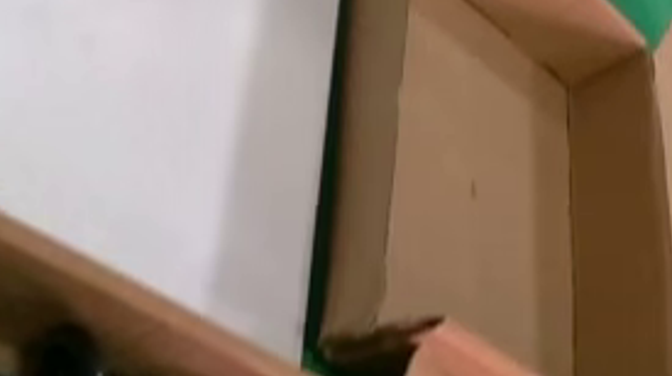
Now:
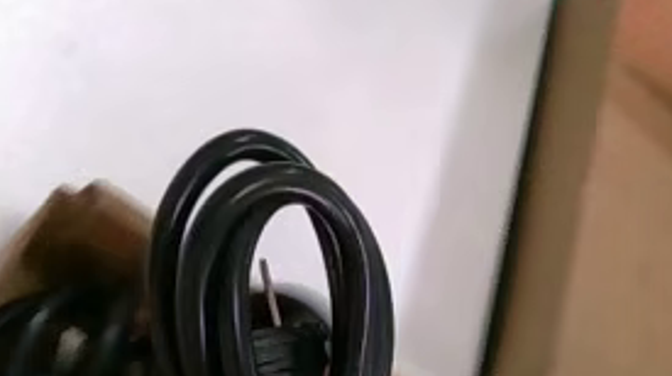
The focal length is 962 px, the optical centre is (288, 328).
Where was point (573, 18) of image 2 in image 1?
out of view
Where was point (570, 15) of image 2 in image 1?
out of view
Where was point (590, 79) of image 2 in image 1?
out of view
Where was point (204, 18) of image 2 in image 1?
out of view
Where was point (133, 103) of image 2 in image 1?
out of view
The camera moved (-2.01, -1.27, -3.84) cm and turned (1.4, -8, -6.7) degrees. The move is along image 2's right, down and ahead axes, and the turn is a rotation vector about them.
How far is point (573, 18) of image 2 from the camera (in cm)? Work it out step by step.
Match in image 1: out of view, so can't triangulate
Depth ≈ 46.8 cm
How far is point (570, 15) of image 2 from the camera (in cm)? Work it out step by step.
Match in image 1: out of view, so can't triangulate
Depth ≈ 47.2 cm
